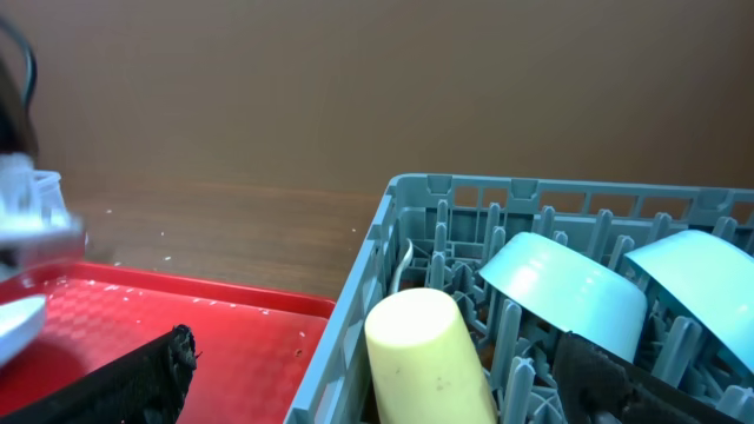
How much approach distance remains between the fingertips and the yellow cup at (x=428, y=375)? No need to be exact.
Approximately 0.08 m

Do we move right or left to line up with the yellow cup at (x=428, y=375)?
Right

